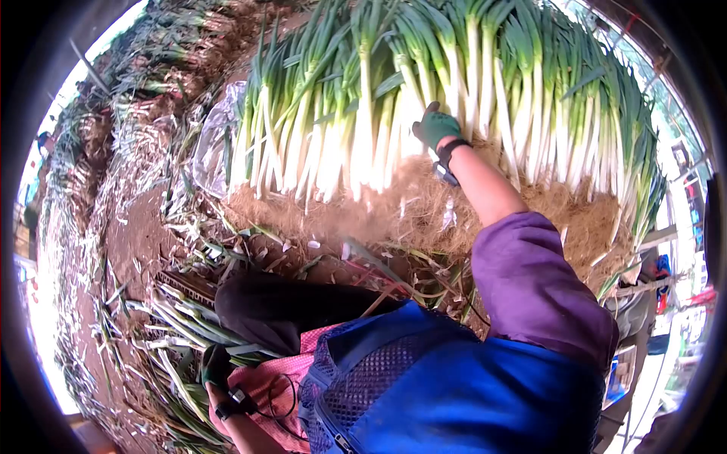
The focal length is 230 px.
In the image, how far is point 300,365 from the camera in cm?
40.5

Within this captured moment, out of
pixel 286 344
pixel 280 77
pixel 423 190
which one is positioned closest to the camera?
pixel 286 344

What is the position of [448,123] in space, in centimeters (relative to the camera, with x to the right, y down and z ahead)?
(17.4, -23.7, 44.1)

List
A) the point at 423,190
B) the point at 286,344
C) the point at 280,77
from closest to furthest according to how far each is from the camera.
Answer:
the point at 286,344 → the point at 423,190 → the point at 280,77

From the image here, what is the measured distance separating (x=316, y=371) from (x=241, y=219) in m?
0.745

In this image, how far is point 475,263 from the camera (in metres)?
0.267

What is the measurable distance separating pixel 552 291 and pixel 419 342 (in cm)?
16.9

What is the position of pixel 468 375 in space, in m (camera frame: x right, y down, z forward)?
(0.088, 0.125, 0.162)

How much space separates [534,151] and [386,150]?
16.72 inches

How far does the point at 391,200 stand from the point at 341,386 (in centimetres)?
48.9

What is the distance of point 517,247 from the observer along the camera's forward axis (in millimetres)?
214

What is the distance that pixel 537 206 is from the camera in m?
0.566

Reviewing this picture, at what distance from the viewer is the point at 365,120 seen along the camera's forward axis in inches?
25.00

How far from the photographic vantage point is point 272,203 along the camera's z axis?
0.750 metres

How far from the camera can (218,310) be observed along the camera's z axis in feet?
1.340

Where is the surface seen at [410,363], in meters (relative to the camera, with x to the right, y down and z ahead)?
(0.047, 0.147, 0.230)

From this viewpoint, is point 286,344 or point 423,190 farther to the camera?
point 423,190

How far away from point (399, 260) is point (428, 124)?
0.588m

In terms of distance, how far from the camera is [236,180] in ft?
2.595

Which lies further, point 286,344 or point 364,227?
point 364,227

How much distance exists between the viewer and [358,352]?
0.277 m

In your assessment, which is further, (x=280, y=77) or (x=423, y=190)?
(x=280, y=77)

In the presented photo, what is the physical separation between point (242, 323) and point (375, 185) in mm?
490
